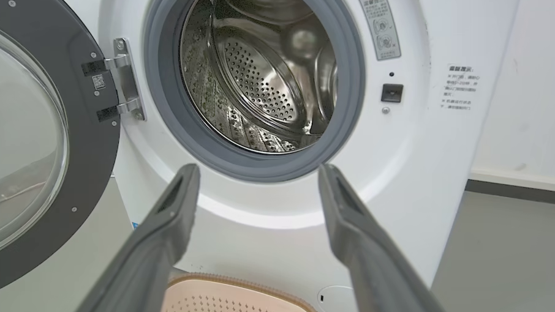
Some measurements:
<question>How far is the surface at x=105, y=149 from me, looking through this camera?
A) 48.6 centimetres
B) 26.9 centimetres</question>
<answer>A</answer>
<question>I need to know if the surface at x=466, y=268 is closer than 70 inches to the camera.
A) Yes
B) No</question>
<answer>A</answer>
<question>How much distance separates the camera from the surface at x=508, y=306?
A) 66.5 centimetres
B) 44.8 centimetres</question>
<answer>A</answer>
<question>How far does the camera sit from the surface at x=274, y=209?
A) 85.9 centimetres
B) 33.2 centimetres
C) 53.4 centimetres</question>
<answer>C</answer>
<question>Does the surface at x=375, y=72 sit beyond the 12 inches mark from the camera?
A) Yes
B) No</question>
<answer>A</answer>
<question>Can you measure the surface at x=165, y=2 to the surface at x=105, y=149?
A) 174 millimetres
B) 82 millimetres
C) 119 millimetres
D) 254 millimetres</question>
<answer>D</answer>
